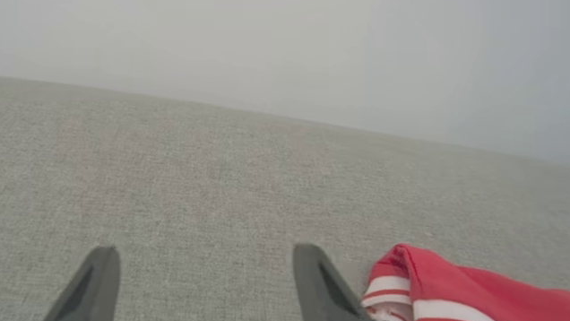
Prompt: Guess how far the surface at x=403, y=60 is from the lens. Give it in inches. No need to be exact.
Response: 23 inches

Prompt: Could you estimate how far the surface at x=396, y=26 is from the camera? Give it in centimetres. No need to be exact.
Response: 57 centimetres

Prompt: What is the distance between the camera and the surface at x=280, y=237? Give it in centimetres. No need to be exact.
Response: 25 centimetres

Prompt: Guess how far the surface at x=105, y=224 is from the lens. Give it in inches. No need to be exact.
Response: 9 inches

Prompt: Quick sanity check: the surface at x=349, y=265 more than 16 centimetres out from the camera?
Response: yes

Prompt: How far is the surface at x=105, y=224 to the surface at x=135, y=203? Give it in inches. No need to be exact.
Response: 1 inch

